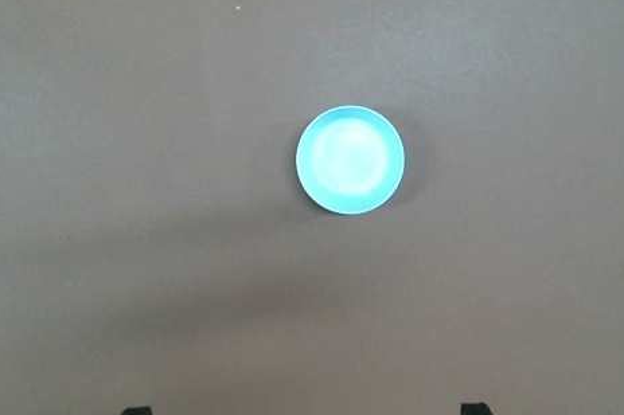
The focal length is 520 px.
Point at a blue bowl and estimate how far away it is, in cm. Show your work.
Location: (351, 160)
Endpoints: (295, 160), (405, 160)
Span in pixels = 405 - 295 = 110 px
Physical span ≈ 12.5 cm
Depth = focal length × physical span / span in pixels = 520 × 12.5 / 110 = 59.1 cm
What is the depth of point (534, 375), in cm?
67.0
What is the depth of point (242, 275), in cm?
64.9
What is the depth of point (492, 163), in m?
0.619
